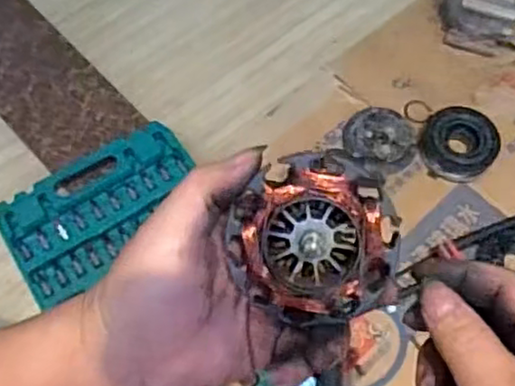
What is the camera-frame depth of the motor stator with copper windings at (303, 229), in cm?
32.0
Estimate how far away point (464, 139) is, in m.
0.914
